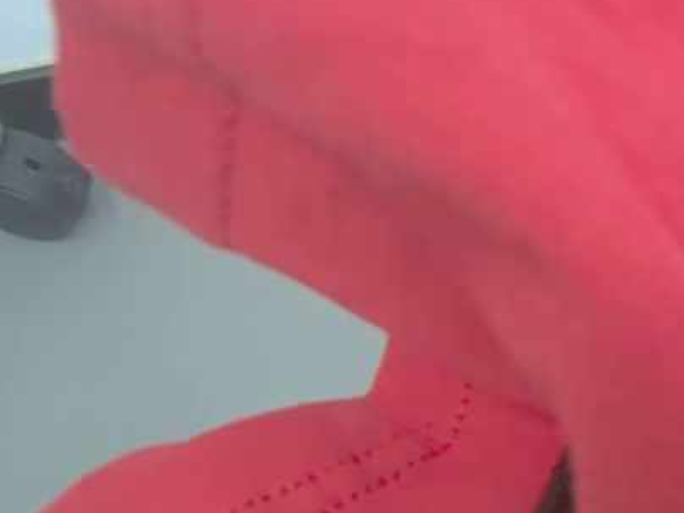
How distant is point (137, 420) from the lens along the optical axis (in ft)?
1.496

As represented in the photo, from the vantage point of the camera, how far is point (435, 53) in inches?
3.00

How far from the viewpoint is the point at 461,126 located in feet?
0.244

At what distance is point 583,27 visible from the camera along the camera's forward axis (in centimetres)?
7.9

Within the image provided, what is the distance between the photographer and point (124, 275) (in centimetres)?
50.8

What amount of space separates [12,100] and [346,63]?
19.76 inches

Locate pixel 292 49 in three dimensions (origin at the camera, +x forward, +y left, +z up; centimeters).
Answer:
(8.0, 0.4, 1.7)

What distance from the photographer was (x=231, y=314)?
0.481 metres

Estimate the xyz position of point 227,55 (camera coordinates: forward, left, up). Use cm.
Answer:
(8.3, 0.9, 1.7)

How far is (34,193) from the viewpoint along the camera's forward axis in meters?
0.500

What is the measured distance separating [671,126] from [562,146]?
1.1cm

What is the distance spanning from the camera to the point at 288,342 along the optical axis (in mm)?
464

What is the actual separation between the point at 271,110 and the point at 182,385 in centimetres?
39.3

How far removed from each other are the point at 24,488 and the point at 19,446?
23 millimetres

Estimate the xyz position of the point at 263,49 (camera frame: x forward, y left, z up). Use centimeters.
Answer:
(8.1, 0.6, 1.7)

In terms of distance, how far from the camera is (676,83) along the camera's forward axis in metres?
0.076

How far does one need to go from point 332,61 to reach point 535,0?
20 millimetres
